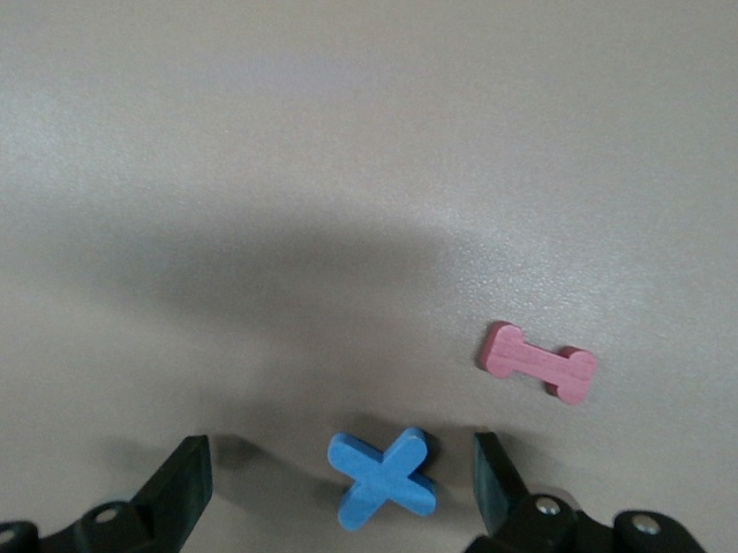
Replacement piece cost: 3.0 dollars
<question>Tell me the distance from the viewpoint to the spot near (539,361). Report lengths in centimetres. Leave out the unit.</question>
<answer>14.0</answer>
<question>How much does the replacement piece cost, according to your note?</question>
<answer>3.0 dollars</answer>
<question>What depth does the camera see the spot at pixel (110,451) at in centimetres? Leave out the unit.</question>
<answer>15.0</answer>
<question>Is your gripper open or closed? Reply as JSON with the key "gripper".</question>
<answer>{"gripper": "open"}</answer>
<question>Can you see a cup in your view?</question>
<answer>No</answer>
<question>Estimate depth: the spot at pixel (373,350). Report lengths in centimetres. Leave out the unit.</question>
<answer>14.7</answer>
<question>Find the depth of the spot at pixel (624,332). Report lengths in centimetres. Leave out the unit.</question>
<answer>14.4</answer>
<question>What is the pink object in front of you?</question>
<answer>A bone-shaped piece</answer>
